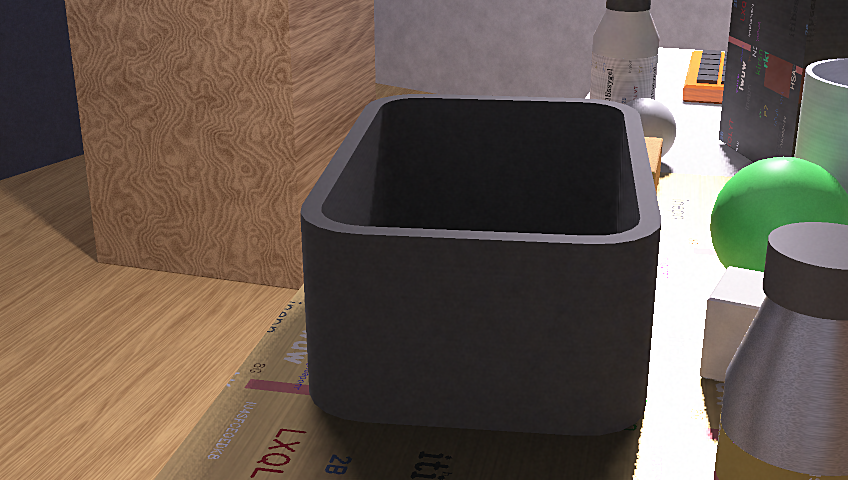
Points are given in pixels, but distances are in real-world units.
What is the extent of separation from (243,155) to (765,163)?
7.397ft

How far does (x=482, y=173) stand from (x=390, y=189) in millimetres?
50

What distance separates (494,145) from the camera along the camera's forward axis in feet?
1.914

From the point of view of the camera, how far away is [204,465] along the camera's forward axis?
0.405m

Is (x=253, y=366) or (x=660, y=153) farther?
(x=660, y=153)

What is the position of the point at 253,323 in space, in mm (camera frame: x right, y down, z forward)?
(-405, 198, 2613)

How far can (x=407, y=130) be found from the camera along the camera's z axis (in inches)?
22.99

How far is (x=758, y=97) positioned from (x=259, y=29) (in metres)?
1.972

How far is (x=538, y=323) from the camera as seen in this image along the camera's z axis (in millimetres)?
407

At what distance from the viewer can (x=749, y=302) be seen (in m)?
0.445

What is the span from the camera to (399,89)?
4.634 m

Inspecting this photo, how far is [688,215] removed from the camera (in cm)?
63.9

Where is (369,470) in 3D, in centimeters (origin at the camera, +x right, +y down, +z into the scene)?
(-2.0, 8.4, 40.2)

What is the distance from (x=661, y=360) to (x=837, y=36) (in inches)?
11.29

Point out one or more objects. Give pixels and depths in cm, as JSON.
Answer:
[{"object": "bin", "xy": [484, 292], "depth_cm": 40.4}]

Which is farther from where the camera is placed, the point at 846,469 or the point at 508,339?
the point at 508,339

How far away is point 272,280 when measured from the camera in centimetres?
279.6
